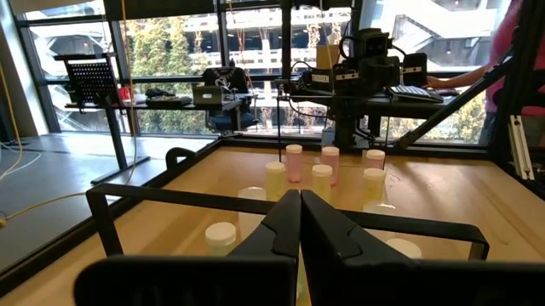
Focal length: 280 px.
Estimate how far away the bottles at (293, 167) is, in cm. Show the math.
Actual size ≈ 6.6 cm
Endpoints: (293, 144), (293, 182)
Apparent size = 182 - 144 = 38 px
Depth = focal length × actual size / apparent size = 280 × 6.6 / 38 = 48.6 cm
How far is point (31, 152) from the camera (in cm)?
317.8
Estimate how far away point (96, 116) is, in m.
3.529
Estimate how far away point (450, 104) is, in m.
0.666
